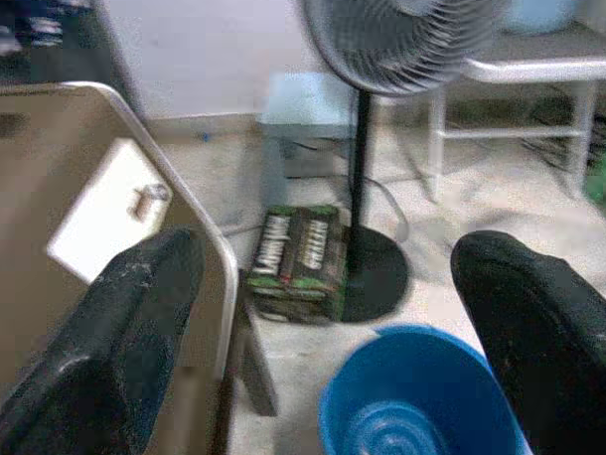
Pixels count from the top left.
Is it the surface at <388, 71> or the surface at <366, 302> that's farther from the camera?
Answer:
The surface at <366, 302>
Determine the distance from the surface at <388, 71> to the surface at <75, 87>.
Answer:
37.3 cm
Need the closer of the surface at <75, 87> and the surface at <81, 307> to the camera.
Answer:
The surface at <81, 307>
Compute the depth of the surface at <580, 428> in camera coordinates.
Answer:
6.1 cm
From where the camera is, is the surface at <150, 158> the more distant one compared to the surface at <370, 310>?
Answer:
No
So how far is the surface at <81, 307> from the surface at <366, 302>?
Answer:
87.8 cm
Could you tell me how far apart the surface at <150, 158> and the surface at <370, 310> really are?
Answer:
71.6 cm
